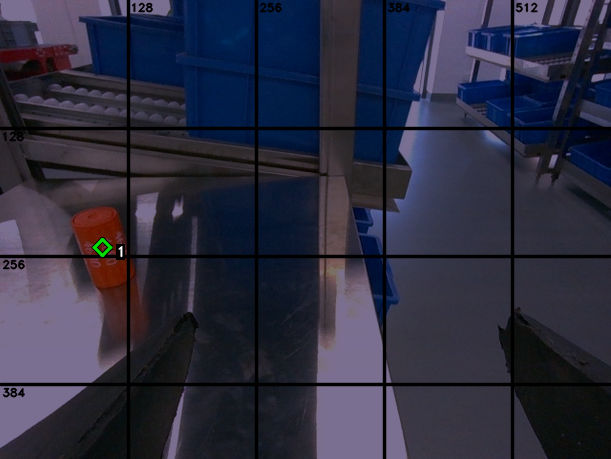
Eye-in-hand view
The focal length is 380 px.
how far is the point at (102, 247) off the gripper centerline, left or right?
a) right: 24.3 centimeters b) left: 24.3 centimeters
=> b) left: 24.3 centimeters
